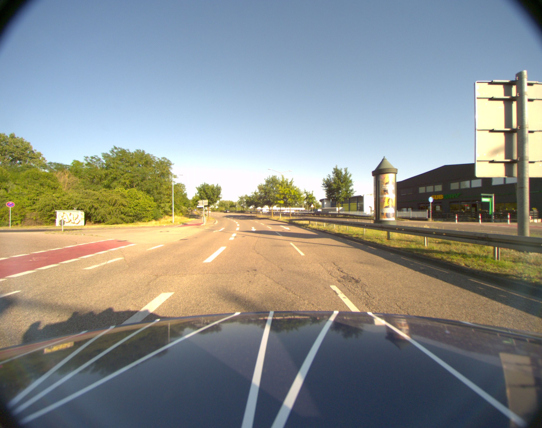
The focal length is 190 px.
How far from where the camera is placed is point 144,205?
30679mm

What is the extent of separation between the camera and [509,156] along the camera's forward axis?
600cm

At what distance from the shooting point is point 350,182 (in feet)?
120

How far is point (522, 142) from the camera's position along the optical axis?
572cm

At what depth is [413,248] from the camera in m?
7.09

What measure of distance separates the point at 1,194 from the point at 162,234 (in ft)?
93.2

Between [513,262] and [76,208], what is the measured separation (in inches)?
1562

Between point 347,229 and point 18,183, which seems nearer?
point 347,229

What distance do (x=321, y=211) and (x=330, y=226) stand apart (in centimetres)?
3338

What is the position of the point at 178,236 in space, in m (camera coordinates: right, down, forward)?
(-7.25, 1.57, 14.80)

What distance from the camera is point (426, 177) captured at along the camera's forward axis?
32002 mm

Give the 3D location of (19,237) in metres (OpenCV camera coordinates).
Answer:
(-18.39, 1.58, 13.85)

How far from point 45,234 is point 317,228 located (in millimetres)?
23329

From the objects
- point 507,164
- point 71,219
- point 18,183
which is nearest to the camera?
point 507,164

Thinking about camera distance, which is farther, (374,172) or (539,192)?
(539,192)

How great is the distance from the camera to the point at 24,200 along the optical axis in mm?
25879

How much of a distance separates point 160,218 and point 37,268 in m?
31.4

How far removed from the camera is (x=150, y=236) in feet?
48.9

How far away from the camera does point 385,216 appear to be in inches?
550

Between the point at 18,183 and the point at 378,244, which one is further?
the point at 18,183

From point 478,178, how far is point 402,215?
24.0 m

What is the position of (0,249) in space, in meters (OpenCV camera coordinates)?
(-13.49, 1.66, 9.46)

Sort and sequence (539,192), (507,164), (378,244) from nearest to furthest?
(507,164) < (378,244) < (539,192)
